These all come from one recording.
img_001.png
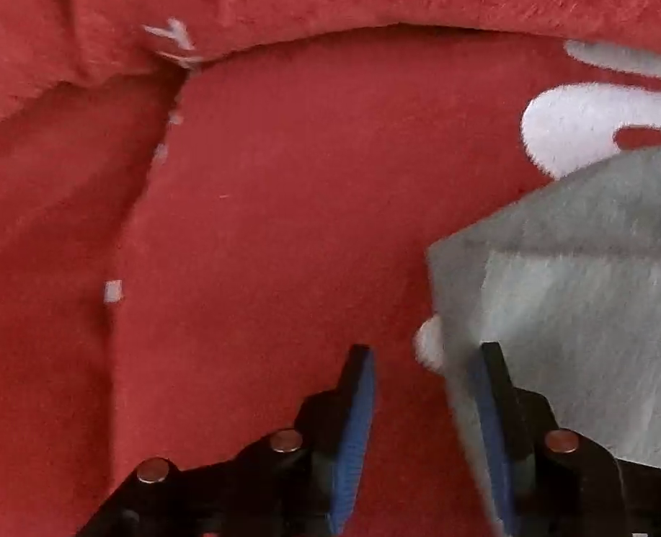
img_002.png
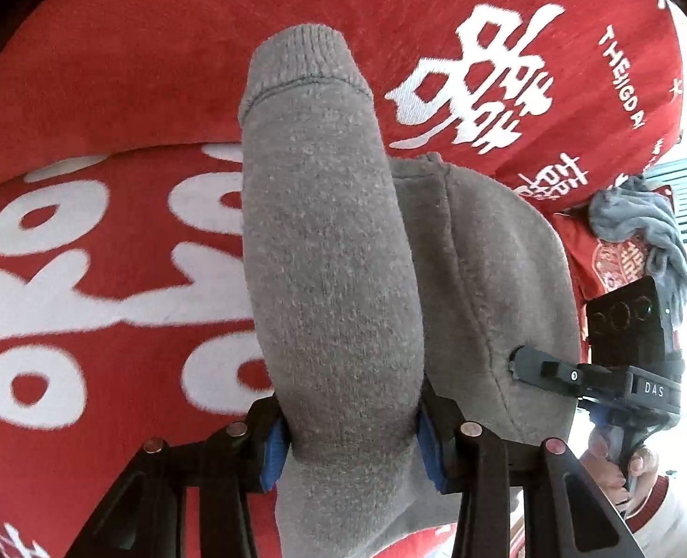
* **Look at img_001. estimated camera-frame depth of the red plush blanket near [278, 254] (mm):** 161
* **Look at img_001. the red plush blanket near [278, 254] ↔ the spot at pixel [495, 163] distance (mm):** 85
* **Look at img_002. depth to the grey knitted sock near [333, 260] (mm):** 84
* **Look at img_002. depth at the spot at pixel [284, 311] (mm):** 85
